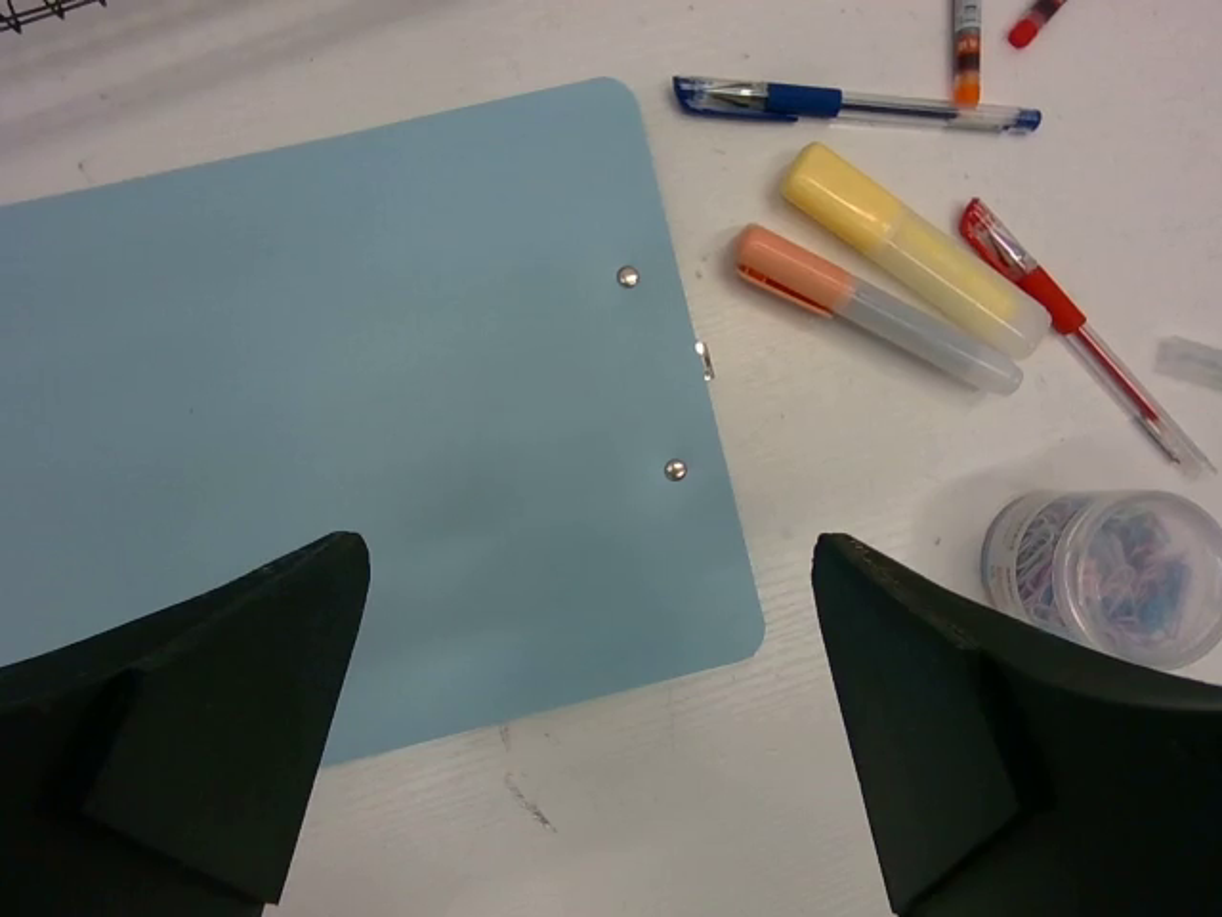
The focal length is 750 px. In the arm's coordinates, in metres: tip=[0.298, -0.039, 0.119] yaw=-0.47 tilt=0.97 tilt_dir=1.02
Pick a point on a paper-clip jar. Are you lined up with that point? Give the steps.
Paper-clip jar: pixel (1106, 574)
Spot straight below the gripper: (564, 539)
Error right in the picture ≈ 0.178 m
Error up in the picture ≈ -0.013 m
Picture right, in the arm's axes = (cos(yaw), sin(yaw)) = (cos(-0.47), sin(-0.47)) = (0.892, -0.453)
Picture up, in the arm's axes = (-sin(yaw), cos(yaw)) = (0.453, 0.892)
Move = error right × picture right + error up × picture up = 0.178 × (0.892, -0.453) + (-0.013) × (0.453, 0.892) = (0.153, -0.092) m
Target = tip + move = (0.298, -0.039) + (0.153, -0.092) = (0.451, -0.131) m
Distance to move = √(0.153² + (-0.092)²) = 0.179 m
Lined up (within 0.02 m)? 0.179 ≥ 0.02, so no
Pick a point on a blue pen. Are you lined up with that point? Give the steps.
Blue pen: pixel (850, 107)
Spot straight below the gripper: (564, 539)
Error right in the picture ≈ 0.113 m
Error up in the picture ≈ 0.167 m
Picture right, in the arm's axes = (cos(yaw), sin(yaw)) = (cos(-0.47), sin(-0.47)) = (0.892, -0.453)
Picture up, in the arm's axes = (-sin(yaw), cos(yaw)) = (0.453, 0.892)
Move = error right × picture right + error up × picture up = 0.113 × (0.892, -0.453) + 0.167 × (0.453, 0.892) = (0.176, 0.098) m
Target = tip + move = (0.298, -0.039) + (0.176, 0.098) = (0.474, 0.059) m
Distance to move = √(0.176² + 0.098²) = 0.201 m
Lined up (within 0.02 m)? 0.201 ≥ 0.02, so no
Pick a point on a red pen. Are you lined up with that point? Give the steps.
Red pen: pixel (1070, 325)
Spot straight below the gripper: (564, 539)
Error right in the picture ≈ 0.199 m
Error up in the picture ≈ 0.082 m
Picture right, in the arm's axes = (cos(yaw), sin(yaw)) = (cos(-0.47), sin(-0.47)) = (0.892, -0.453)
Picture up, in the arm's axes = (-sin(yaw), cos(yaw)) = (0.453, 0.892)
Move = error right × picture right + error up × picture up = 0.199 × (0.892, -0.453) + 0.082 × (0.453, 0.892) = (0.215, -0.017) m
Target = tip + move = (0.298, -0.039) + (0.215, -0.017) = (0.513, -0.056) m
Distance to move = √(0.215² + (-0.017)²) = 0.216 m
Lined up (within 0.02 m)? 0.216 ≥ 0.02, so no
